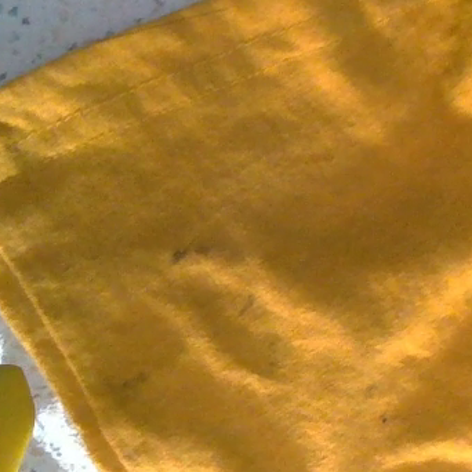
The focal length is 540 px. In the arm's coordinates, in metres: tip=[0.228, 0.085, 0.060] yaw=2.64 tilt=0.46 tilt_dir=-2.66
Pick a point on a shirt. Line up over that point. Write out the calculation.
Shirt: at (301, 218)
Spot straight below the gripper: (247, 318)
Offset right in the image ≈ 0.015 m
Offset up in the image ≈ 0.027 m
Image right, in the arm's axes = (cos(yaw), sin(yaw)) = (cos(2.64), sin(2.64)) = (-0.877, 0.481)
Image up, in the arm's axes = (-sin(yaw), cos(yaw)) = (-0.481, -0.877)
Move = offset right * image right + offset up * image up = 0.015 * (-0.877, 0.481) + 0.027 * (-0.481, -0.877) = (-0.026, -0.016) m
Target = tip + move = (0.228, 0.085) + (-0.026, -0.016) = (0.202, 0.069) m
Length of the move = sqrt((-0.026)^2 + (-0.016)^2) = 0.031 m
Lined up before the move (within 0.02 m)? 0.031 >= 0.02, so no
